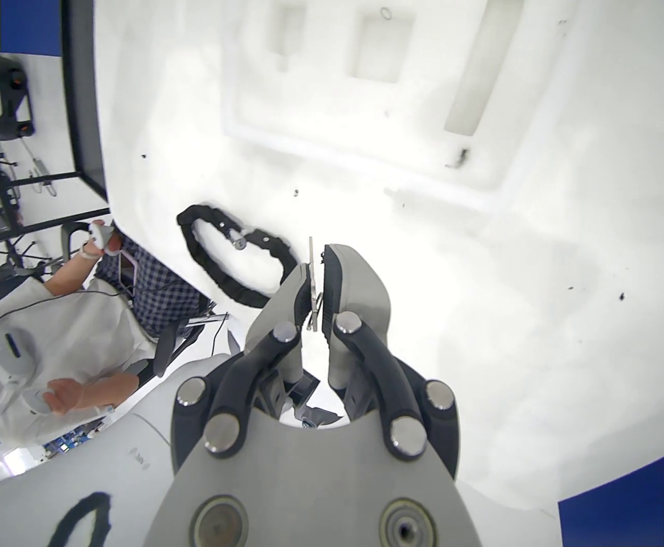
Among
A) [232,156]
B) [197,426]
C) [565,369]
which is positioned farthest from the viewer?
[232,156]

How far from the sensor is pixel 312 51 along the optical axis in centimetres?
22.0

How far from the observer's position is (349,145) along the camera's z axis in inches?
9.26

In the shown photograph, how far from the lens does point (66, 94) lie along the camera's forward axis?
86.4 cm

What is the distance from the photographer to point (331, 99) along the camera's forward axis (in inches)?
8.99

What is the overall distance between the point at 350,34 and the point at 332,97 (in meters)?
0.050

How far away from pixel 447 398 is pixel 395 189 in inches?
9.06

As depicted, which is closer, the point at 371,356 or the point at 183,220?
the point at 371,356

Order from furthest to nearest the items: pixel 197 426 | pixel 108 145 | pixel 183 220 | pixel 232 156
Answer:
pixel 108 145 → pixel 183 220 → pixel 232 156 → pixel 197 426

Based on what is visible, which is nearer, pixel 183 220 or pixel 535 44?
pixel 535 44

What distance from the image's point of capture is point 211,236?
0.427 m

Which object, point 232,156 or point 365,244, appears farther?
point 232,156

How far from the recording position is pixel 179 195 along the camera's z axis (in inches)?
16.73

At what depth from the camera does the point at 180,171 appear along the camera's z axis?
0.400 m

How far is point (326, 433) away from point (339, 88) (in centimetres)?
26.0

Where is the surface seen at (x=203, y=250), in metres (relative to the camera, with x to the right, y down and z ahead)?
(-0.216, -0.021, 0.440)

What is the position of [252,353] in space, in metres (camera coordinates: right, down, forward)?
(-0.023, 0.029, 0.078)

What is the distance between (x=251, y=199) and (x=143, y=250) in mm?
467

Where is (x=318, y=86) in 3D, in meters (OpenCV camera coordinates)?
(-0.005, -0.167, 0.229)

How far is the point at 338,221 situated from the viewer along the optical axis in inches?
12.16

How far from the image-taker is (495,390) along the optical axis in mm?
295

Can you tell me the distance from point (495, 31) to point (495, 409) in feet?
1.301

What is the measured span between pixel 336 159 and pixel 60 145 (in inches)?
96.75
